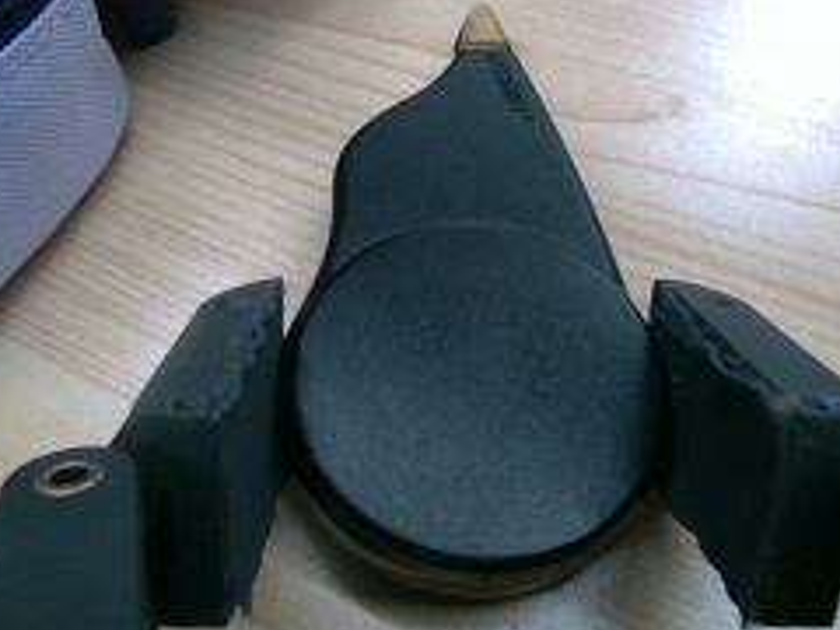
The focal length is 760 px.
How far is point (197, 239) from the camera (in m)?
0.127
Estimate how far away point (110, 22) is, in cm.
14.3
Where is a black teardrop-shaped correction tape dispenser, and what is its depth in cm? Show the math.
Location: (474, 386)
Opposite edges: (286, 398), (609, 253)
Size in pixels = sqrt((609 - 286)^2 + (398 - 253)^2) = 354 px
Real size ≈ 4.2 cm
Depth = focal length * real size / size in pixels = 760 * 4.2 / 354 = 9.0 cm
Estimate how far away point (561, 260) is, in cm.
9.0
